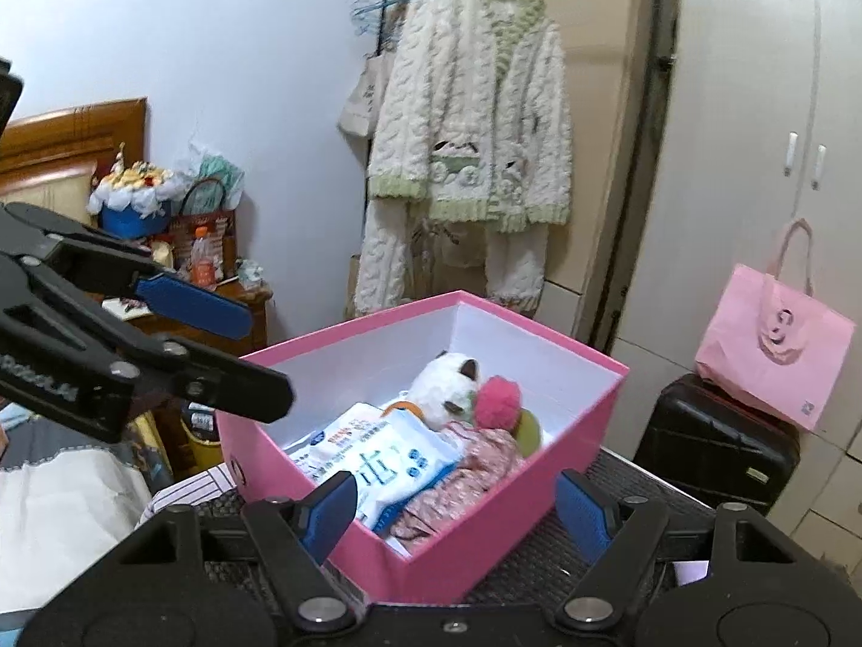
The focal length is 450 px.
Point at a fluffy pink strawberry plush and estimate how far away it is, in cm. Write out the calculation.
Pixel: (499, 396)
Edge pixels: (475, 400), (521, 406)
Apparent size = sqrt((521 - 475)^2 + (406 - 400)^2) = 46 px
Physical size ≈ 3.9 cm
Distance from the camera = focal length * physical size / apparent size = 450 * 3.9 / 46 = 38.2 cm
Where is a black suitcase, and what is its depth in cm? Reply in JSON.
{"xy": [711, 445], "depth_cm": 81.3}
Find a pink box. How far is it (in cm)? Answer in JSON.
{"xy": [368, 358], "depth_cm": 41.1}
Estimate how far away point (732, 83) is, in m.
0.706
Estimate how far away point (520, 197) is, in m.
1.116
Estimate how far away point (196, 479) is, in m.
0.338
